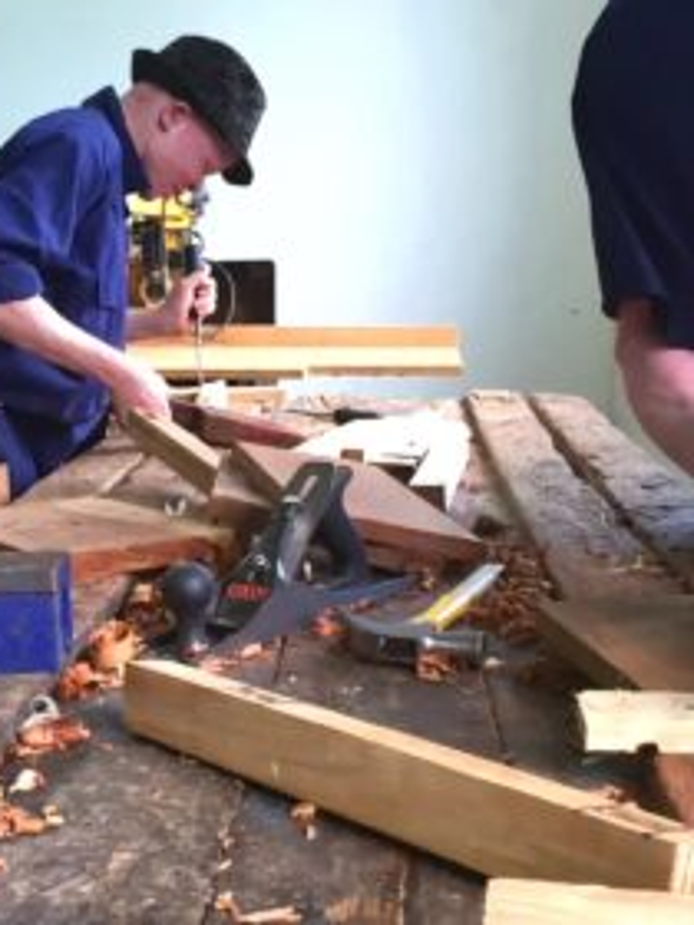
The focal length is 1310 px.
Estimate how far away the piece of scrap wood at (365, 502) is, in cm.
142.2
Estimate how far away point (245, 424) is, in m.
2.199
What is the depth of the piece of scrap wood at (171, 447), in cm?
185.2
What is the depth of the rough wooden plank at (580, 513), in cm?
167.2
